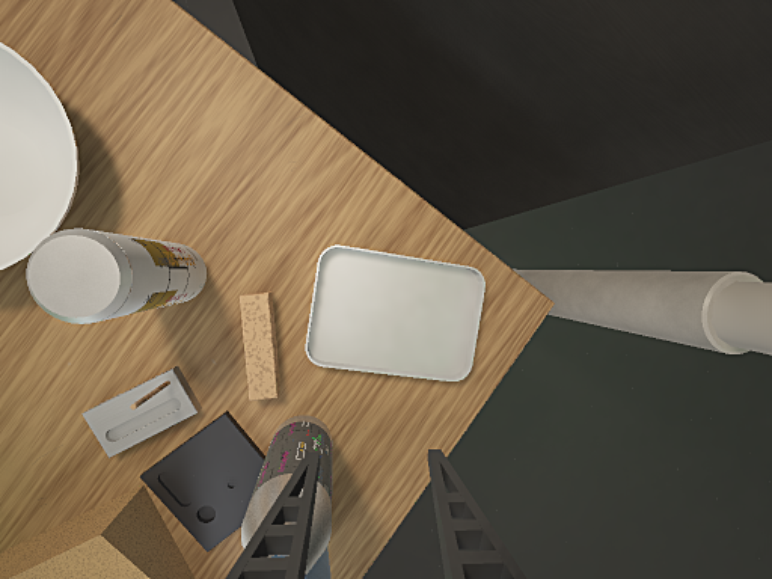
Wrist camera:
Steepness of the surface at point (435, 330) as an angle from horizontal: 0 deg
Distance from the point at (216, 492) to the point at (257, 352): 5.5 inches
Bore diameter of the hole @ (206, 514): 0.7 inches
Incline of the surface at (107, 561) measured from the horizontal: 18 deg
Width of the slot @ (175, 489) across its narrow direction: 0.5 inches
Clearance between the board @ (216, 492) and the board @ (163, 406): 0.6 inches
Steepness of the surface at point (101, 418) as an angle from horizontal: 0 deg
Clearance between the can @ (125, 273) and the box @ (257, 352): 1.4 inches
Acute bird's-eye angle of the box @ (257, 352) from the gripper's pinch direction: 86 deg
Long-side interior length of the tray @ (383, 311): 6.2 inches
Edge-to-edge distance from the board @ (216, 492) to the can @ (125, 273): 4.3 inches
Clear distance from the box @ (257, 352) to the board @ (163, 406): 1.9 inches
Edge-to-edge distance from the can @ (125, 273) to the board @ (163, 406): 2.3 inches
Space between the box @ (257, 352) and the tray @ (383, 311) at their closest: 1.1 inches
